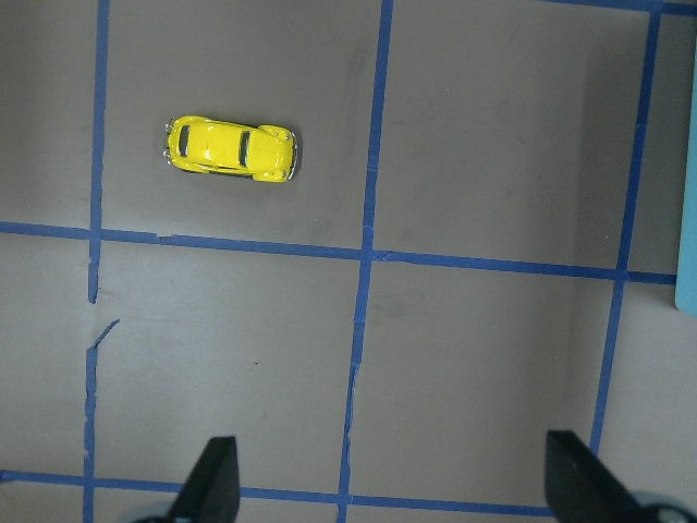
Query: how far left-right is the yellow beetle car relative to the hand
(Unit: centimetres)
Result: 13.7 centimeters left
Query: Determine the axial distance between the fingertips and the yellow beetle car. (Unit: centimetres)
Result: about 27.4 centimeters
